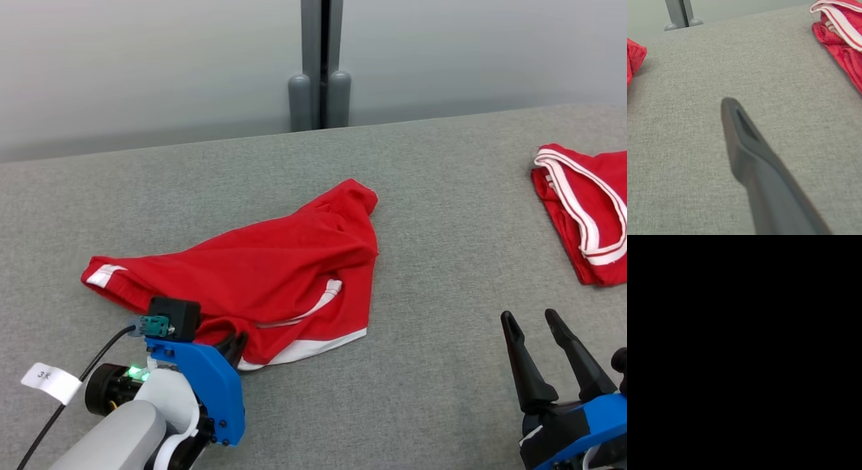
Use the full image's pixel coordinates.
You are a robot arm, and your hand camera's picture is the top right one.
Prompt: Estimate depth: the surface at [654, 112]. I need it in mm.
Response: Approximately 252 millimetres.

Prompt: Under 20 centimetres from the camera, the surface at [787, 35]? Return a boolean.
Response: False

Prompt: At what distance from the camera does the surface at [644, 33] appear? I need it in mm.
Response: Approximately 678 millimetres.

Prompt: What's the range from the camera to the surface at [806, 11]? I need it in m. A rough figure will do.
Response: Approximately 0.39 metres.

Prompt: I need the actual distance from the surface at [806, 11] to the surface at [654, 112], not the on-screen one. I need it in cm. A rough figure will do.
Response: Approximately 27 centimetres.

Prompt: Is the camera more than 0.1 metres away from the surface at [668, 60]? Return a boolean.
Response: True

